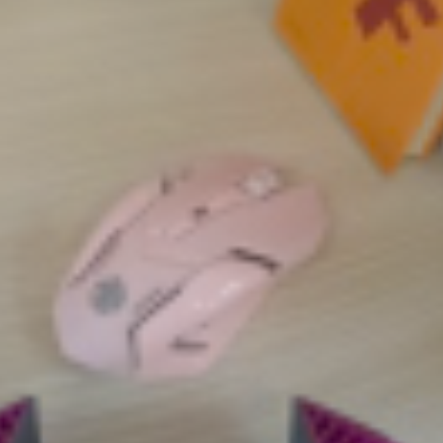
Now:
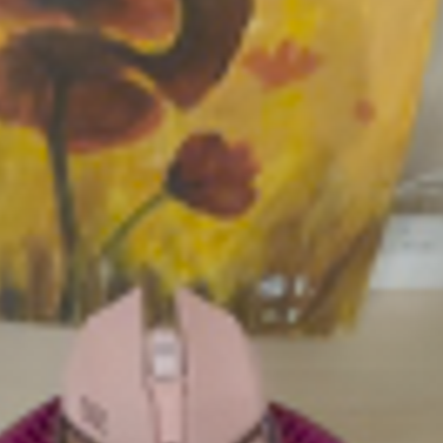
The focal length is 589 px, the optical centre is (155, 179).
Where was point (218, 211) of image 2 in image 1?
out of view
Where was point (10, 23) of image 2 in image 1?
out of view
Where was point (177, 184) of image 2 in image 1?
out of view
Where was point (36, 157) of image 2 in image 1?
out of view
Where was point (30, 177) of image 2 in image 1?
out of view
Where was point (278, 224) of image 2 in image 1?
out of view
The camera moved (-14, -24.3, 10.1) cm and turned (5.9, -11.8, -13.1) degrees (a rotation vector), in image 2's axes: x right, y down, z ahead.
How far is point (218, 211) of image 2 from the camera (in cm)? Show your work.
In image 1: out of view, so can't triangulate
Estimated depth: about 29.3 cm
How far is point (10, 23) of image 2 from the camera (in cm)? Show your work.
In image 1: out of view, so can't triangulate
Estimated depth: about 24.9 cm
